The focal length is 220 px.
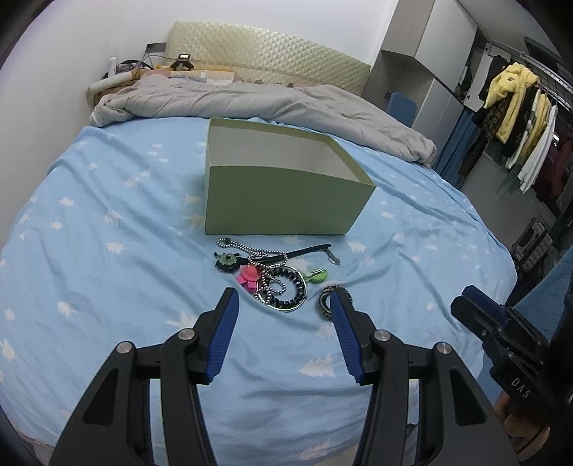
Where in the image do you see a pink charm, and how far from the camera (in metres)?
(249,275), 0.254 metres

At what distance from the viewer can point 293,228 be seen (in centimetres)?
32.4

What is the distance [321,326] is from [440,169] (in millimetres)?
2662

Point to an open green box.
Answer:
(279,201)

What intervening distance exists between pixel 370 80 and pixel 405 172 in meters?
1.515

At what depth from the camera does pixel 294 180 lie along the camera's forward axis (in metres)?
0.264

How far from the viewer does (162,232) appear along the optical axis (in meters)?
0.266

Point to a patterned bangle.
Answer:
[324,296]

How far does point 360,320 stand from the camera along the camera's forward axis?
86mm

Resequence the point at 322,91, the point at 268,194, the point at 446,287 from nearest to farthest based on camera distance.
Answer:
the point at 268,194, the point at 446,287, the point at 322,91

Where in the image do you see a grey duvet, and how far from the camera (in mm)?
[251,104], 645 mm

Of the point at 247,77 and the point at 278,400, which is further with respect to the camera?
the point at 247,77

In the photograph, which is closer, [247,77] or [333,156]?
[333,156]

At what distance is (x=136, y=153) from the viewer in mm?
375

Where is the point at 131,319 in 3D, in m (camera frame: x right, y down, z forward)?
(-0.156, 0.085, 0.175)

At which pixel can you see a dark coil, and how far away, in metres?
[287, 290], 0.263 metres

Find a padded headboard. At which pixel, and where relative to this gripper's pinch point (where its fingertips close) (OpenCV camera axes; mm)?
(272,61), offset (-86, -1398, 1194)

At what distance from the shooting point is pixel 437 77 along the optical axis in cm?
122.1

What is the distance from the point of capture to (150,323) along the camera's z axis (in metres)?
0.180

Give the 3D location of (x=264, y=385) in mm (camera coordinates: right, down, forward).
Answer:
(-18, 140, 171)

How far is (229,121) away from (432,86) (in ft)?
6.811

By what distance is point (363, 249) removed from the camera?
35.7cm

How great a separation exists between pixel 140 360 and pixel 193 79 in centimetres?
148.3
